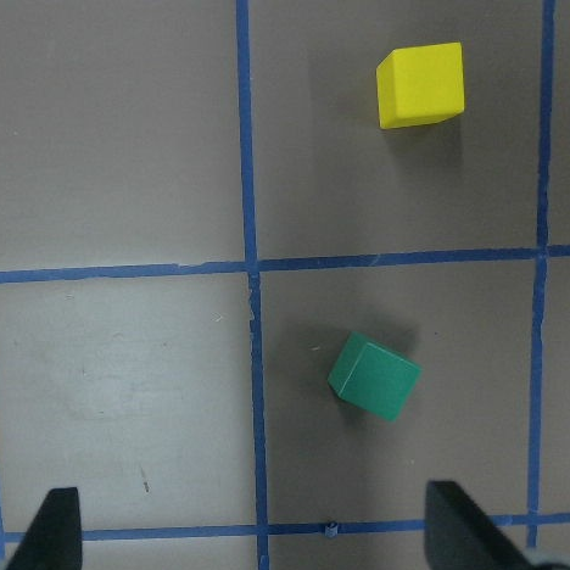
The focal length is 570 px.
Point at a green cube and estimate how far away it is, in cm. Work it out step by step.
Position in the image: (374, 376)
Edge pixels: (337, 359), (407, 396)
Size in pixels = sqrt((407 - 337)^2 + (396 - 359)^2) = 79 px
True size ≈ 6.2 cm
Depth = focal length * true size / size in pixels = 570 * 6.2 / 79 = 44.7 cm
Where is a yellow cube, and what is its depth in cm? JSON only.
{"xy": [420, 84], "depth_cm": 41.3}
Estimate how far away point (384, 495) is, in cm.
51.3
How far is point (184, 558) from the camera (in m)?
0.53
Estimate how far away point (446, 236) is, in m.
0.48
